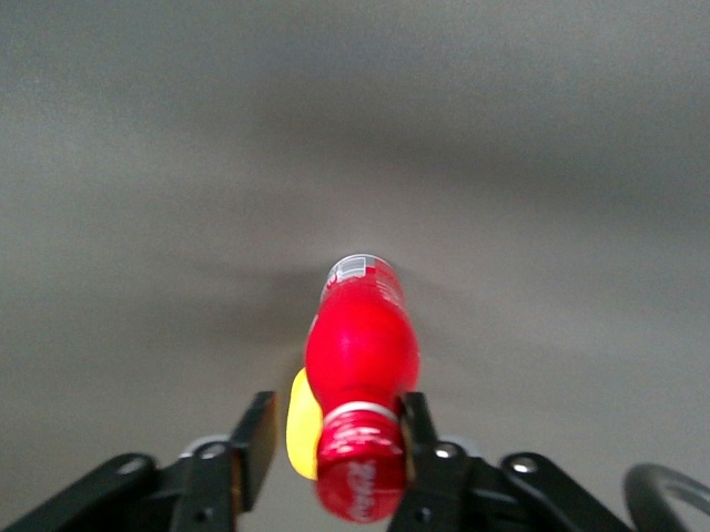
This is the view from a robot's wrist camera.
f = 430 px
Input: Check whether the distance from the camera to the bottle at (363, 344) is below 32 centimetres. Reply YES or NO.
Output: YES
Input: What's the depth to the surface at (621, 264), in centimeters? A rough figure will do. Don't use digits.
Output: Thirty centimetres
Input: Give an estimate of the distance between the bottle at (363, 344) and the surface at (642, 157). Answer in centimeters. A rough figure will do. Don't use digits.
Output: Twenty-five centimetres
Input: Let me know the depth of the surface at (642, 157). Answer in centimeters. A rough figure will do. Don't use digits.
Output: Twenty-eight centimetres
Input: Please give distance of the surface at (592, 90) from the surface at (621, 264). Answer in centimeters. A rough figure will do. Don't use digits.
Output: Twelve centimetres
